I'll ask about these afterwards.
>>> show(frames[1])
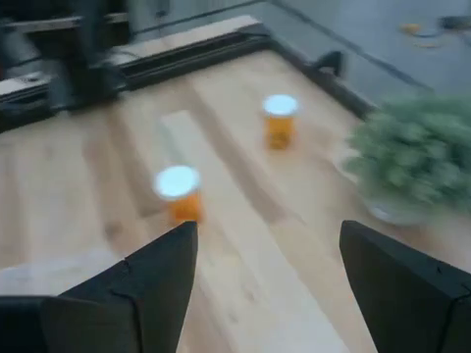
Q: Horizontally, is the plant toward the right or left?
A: right
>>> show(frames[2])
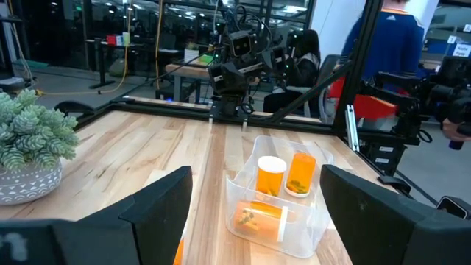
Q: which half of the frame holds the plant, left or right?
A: left
